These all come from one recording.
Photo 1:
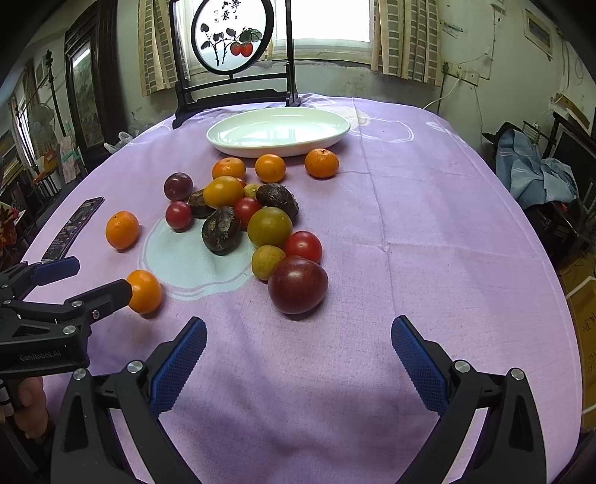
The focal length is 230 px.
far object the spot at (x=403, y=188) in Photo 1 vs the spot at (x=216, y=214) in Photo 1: The spot at (x=403, y=188) in Photo 1.
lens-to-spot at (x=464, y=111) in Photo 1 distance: 81 centimeters.
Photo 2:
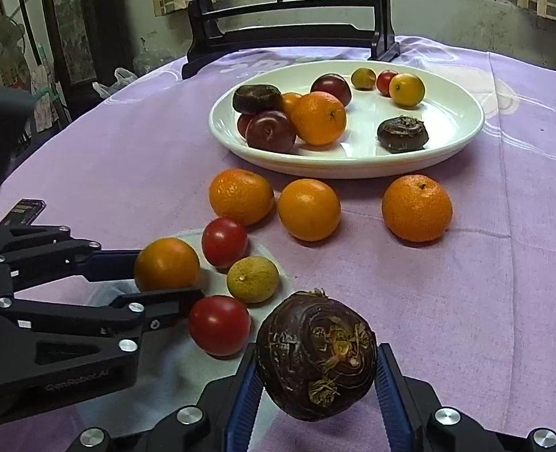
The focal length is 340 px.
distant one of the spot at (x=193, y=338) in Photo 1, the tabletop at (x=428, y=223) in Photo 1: The tabletop at (x=428, y=223) in Photo 1.
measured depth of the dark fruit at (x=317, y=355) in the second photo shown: 10 centimeters.
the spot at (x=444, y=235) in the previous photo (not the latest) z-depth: 21 centimeters.
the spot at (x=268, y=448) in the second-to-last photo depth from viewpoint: 10 centimeters.
